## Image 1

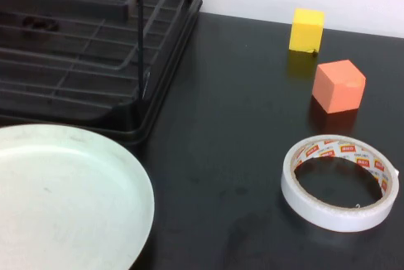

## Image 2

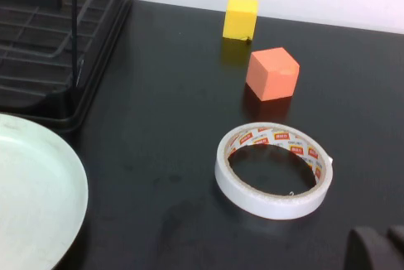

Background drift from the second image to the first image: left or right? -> right
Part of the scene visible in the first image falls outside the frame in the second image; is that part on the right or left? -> left
